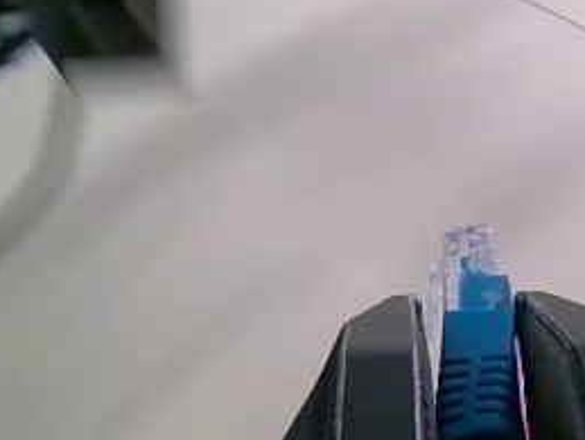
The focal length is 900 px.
### Estimate how far the surface at (380, 429) lies from the surface at (477, 323) in the physical scene. Give it in cm.
Around 2.6 cm

### From the camera, how far is the surface at (579, 66) in cm?
Around 37.0 cm

### Report the depth value at the surface at (355, 423). Give it in cm.
Around 7.1 cm

### Compare the surface at (380, 429) with the surface at (477, 323): which one is closer to the camera?
The surface at (380, 429)

### Work out how far the surface at (434, 355) is from the surface at (355, 423). Give it in cm.
Around 2.2 cm

### Work out how far the surface at (416, 396) is from the camera's viewpoint. Give it in cm.
Around 7.5 cm

### Calculate the distance from the surface at (416, 396) to the surface at (579, 66). Give it in cm.
Around 32.6 cm

### Estimate how far from the lens the surface at (434, 355) is. Give it in cm.
Around 9.1 cm

